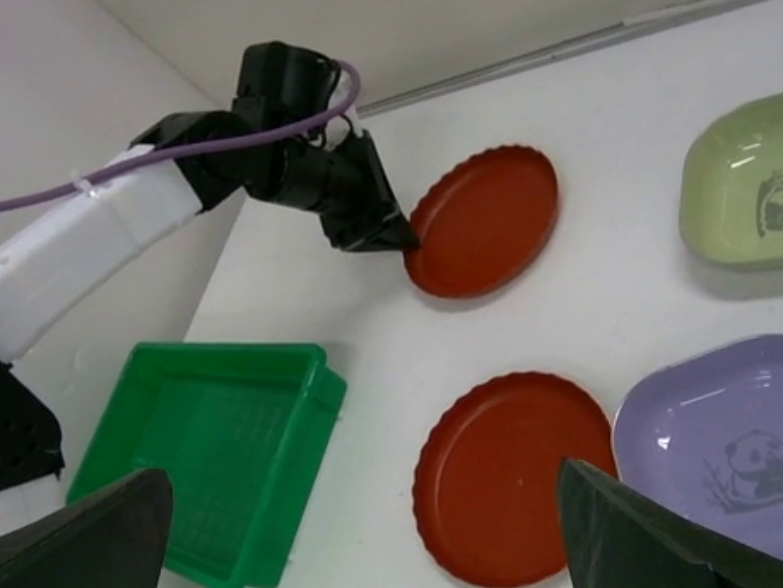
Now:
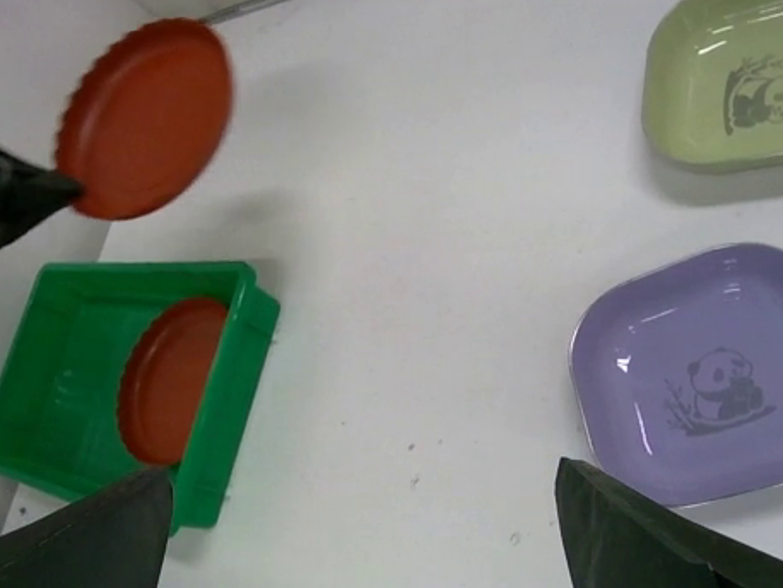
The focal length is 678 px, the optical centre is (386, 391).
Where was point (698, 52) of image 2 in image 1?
[731, 165]
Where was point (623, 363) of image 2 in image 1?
[663, 442]
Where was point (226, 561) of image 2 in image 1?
out of view
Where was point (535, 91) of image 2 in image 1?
[584, 197]
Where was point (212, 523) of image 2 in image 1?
[274, 585]
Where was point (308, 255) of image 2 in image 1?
[374, 340]
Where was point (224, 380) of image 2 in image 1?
[293, 450]
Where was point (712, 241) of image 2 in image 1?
[746, 333]
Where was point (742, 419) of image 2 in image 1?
[777, 498]
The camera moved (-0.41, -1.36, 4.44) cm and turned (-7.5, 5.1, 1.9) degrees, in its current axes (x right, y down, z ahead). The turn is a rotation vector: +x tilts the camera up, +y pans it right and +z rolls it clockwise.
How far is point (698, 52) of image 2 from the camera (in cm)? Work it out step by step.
Same point in image 1: (731, 165)
Lens distortion: small
With the camera's turn undone = (731, 165) rotated by (7.5, -5.1, -1.9) degrees = (665, 62)
Disparity in x = 665 - 698 = -33 px
Pixels from centre = 665 - 386 = 279 px
Depth = (focal length * move right - pixels from centre * move ahead) / disparity = (678 * (-0.41) - 279 * 4.44) / (-33) = (-277.98 - 1238.76) / (-33) = -1516.74 / (-33) = 46.0 cm
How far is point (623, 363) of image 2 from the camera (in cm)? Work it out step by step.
Same point in image 1: (663, 442)
Lens distortion: small
With the camera's turn undone = (663, 442) rotated by (7.5, -5.1, -1.9) degrees = (595, 345)
Disparity in x = 595 - 623 = -28 px
Pixels from centre = 595 - 386 = 209 px
Depth = (focal length * move right - pixels from centre * move ahead) / disparity = (678 * (-0.41) - 209 * 4.44) / (-28) = (-277.98 - 927.96) / (-28) = -1205.94 / (-28) = 43.1 cm
